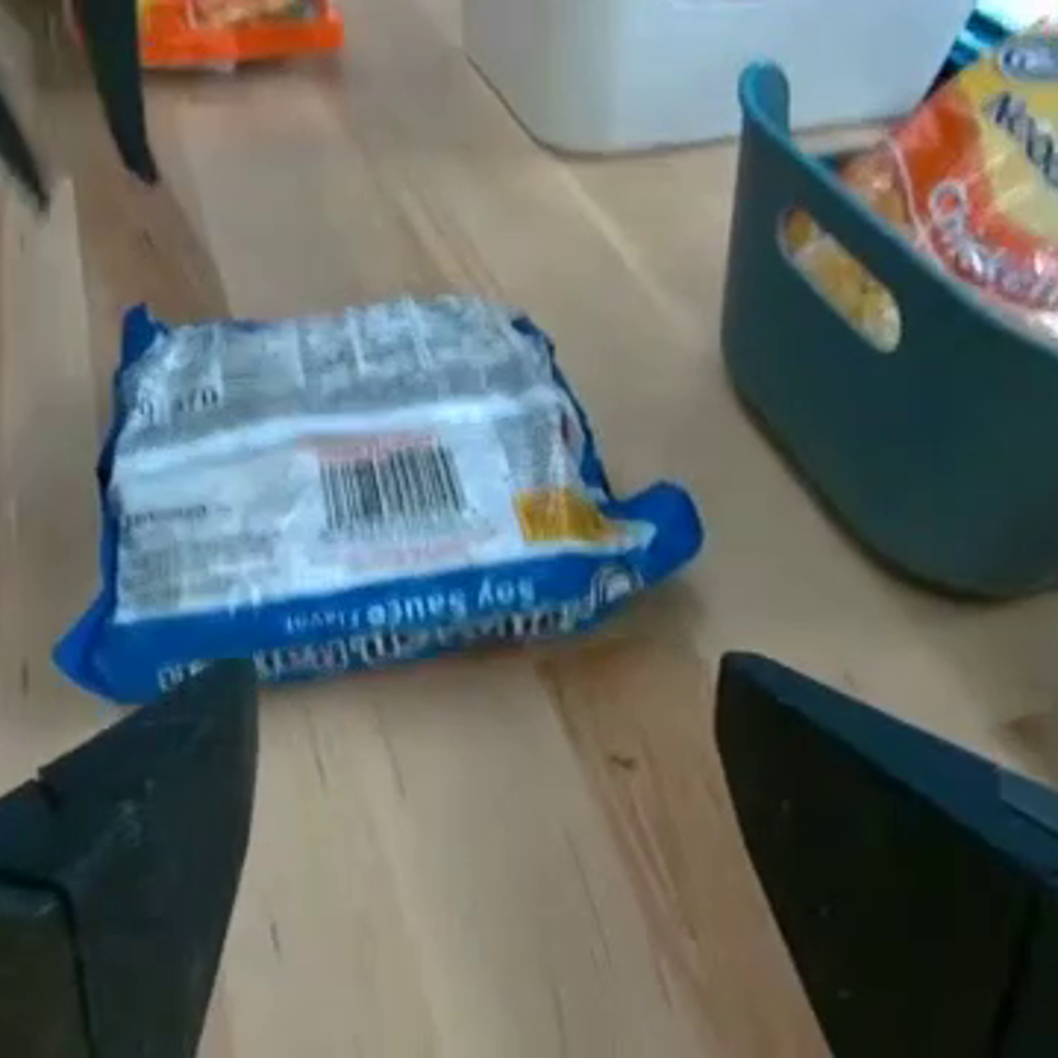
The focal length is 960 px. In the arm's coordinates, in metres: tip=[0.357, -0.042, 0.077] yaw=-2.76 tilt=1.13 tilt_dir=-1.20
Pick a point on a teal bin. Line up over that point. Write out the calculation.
Teal bin: at (1021, 468)
Going straight down, the gripper lands at: (462, 969)
Offset right in the image ≈ 0.112 m
Offset up in the image ≈ 0.077 m
Image right, in the arm's axes = (cos(yaw), sin(yaw)) = (cos(-2.76), sin(-2.76)) = (-0.928, -0.372)
Image up, in the arm's axes = (-sin(yaw), cos(yaw)) = (0.372, -0.928)
Move = offset right · image right + offset up · image up = 0.112 · (-0.928, -0.372) + 0.077 · (0.372, -0.928) = (-0.075, -0.113) m
Target = tip + move = (0.357, -0.042) + (-0.075, -0.113) = (0.282, -0.155) m
Distance to move = √((-0.075)² + (-0.113)²) = 0.136 m
Already lined up (within 0.02 m)? 0.136 ≥ 0.02, so no
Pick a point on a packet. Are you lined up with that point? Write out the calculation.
Packet: at (368, 518)
Going straight down, the gripper lands at: (462, 969)
Offset right in the image ≈ -0.018 m
Offset up in the image ≈ 0.084 m
Image right, in the arm's axes = (cos(yaw), sin(yaw)) = (cos(-2.76), sin(-2.76)) = (-0.928, -0.372)
Image up, in the arm's axes = (-sin(yaw), cos(yaw)) = (0.372, -0.928)
Move = offset right · image right + offset up · image up = -0.018 · (-0.928, -0.372) + 0.084 · (0.372, -0.928) = (0.048, -0.071) m
Target = tip + move = (0.357, -0.042) + (0.048, -0.071) = (0.405, -0.113) m
Distance to move = √(0.048² + (-0.071)²) = 0.086 m
Lined up (within 0.02 m)? 0.086 ≥ 0.02, so no
